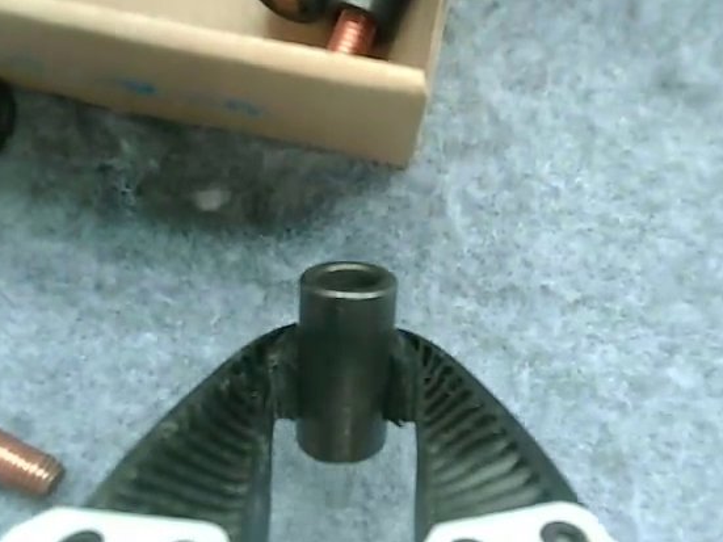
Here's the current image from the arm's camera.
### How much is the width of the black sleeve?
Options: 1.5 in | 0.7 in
0.7 in

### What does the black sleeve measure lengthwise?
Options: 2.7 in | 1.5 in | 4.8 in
1.5 in

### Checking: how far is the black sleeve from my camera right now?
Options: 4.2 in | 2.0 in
4.2 in

